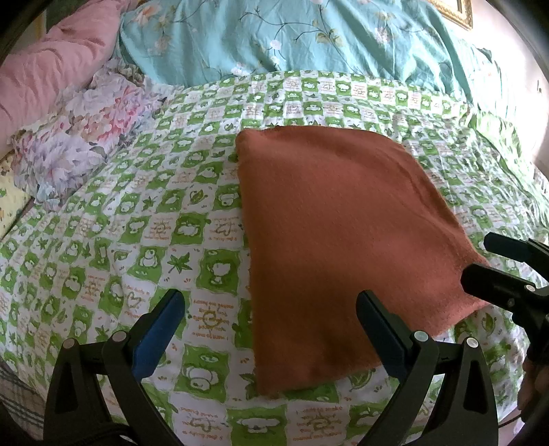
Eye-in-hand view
### Is the point at <366, 303> more in the foreground than the point at <125, 210>? Reply YES or NO.
YES

### Find the depth of the point at <103, 135>. Measure in inches. A rough figure will do. Say it as you would aloud.
twelve inches

### Which is nearer in depth, the point at <333, 322> or the point at <326, 98>?
the point at <333, 322>

### Depth check: is the point at <225, 331> in front of the point at <259, 379> from the camera's point of view? Reply YES or NO.
NO

